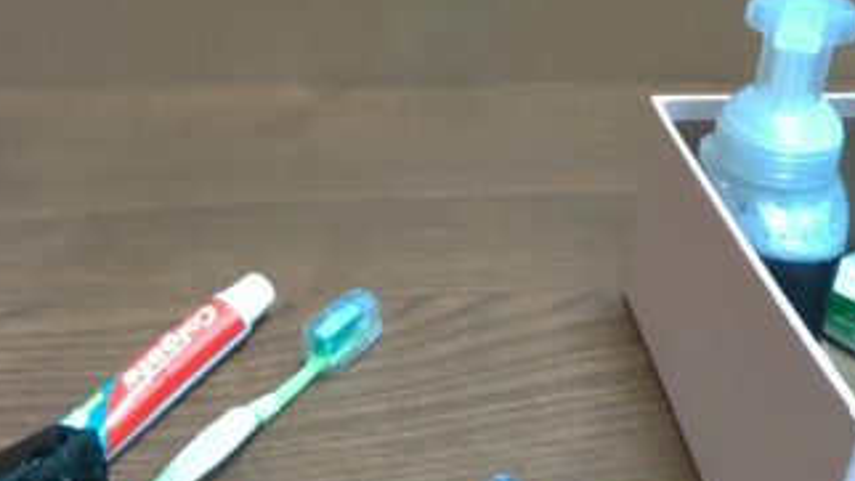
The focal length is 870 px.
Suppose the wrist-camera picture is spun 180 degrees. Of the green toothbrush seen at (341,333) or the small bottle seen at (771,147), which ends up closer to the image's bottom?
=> the small bottle
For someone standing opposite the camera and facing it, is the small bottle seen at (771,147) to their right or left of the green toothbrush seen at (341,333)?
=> left
